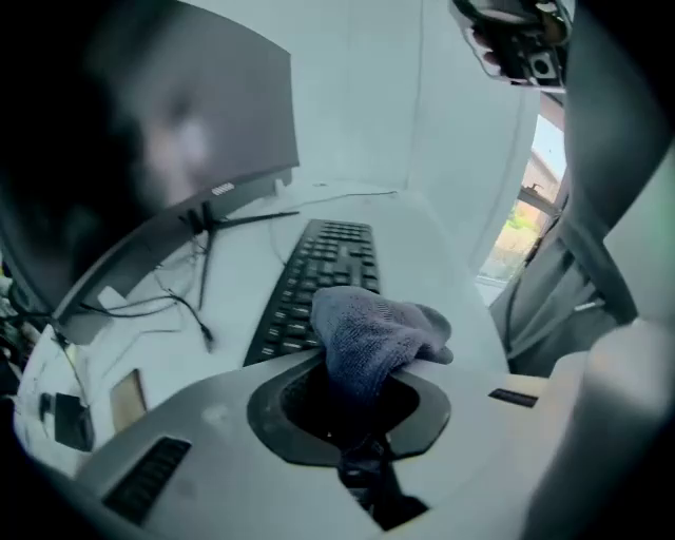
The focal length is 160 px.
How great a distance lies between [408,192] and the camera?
656mm

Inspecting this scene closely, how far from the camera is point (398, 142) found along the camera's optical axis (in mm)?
583

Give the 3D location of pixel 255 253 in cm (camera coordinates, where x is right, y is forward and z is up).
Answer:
(-15.2, 26.6, 2.8)

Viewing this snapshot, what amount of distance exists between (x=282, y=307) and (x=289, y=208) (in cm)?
36.3

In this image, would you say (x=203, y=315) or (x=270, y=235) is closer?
(x=203, y=315)

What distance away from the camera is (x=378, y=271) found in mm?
218

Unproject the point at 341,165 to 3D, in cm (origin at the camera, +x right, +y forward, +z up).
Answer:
(0.5, 70.8, 51.9)

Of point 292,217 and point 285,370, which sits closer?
point 285,370

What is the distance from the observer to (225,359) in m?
0.133

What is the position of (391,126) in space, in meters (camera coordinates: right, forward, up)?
(0.228, 0.544, 0.634)

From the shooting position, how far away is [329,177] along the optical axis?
761 mm

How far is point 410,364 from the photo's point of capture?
0.075m

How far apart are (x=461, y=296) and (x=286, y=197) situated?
56.9 cm

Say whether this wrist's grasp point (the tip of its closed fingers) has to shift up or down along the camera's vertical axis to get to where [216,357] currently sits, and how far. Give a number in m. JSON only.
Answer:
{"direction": "down", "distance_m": 0.041}

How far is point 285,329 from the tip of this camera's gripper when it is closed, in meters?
0.072

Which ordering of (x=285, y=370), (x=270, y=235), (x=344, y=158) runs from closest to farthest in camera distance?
(x=285, y=370) < (x=270, y=235) < (x=344, y=158)

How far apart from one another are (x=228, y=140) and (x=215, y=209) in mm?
174

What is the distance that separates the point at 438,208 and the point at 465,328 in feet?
2.436

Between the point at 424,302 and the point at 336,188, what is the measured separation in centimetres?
59.4

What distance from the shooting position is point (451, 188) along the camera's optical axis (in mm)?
625

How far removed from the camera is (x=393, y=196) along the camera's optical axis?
574 mm

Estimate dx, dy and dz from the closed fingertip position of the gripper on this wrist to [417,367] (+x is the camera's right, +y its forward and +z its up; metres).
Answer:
(0.033, -0.038, 0.001)

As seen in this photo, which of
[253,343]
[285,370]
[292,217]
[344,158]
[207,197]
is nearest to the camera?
[285,370]

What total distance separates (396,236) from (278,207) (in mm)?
350

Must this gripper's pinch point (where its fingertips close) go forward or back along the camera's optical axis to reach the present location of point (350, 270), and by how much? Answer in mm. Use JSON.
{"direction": "forward", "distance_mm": 105}

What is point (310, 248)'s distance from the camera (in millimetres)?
249

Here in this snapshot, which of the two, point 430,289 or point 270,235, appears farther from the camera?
point 270,235
